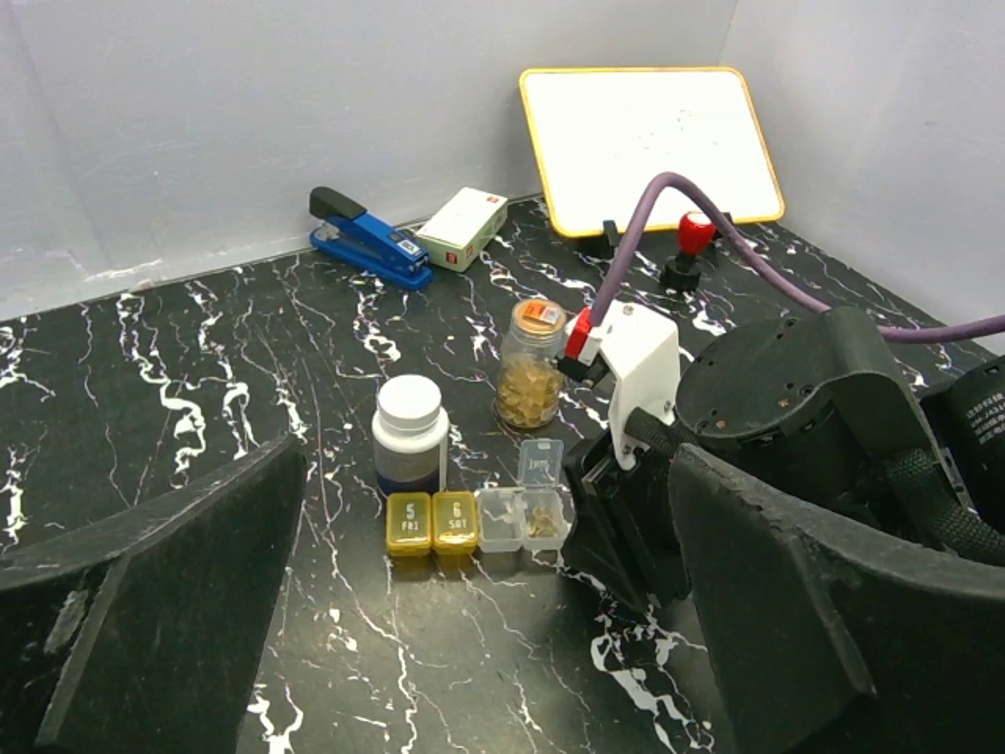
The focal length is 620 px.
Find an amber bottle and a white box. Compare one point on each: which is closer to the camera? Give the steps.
Amber bottle: pixel (533, 365), depth: about 44.7 cm
White box: pixel (465, 225), depth: about 64.3 cm
Comparison: 44.7 < 64.3
Answer: amber bottle
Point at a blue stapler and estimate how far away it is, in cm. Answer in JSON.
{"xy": [369, 239], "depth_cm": 61.2}
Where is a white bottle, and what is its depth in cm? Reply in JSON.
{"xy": [412, 435], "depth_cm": 38.4}
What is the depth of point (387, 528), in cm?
38.8
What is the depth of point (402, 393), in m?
0.388
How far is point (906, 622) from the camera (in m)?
0.063
